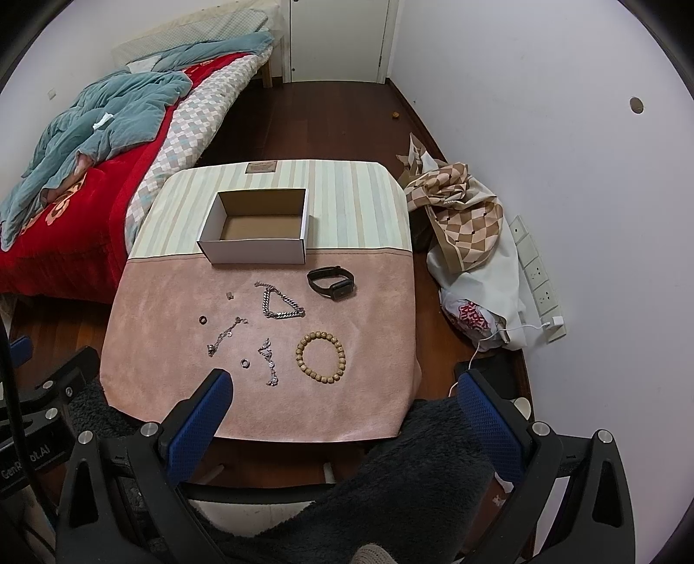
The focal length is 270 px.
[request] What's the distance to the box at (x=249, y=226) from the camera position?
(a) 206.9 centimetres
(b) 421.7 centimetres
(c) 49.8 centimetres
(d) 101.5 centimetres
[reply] (c)
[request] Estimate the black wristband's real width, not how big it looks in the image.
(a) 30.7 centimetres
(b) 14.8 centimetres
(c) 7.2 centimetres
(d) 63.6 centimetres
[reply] (c)
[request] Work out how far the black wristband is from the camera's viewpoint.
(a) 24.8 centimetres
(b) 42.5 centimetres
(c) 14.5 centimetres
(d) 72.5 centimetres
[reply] (b)
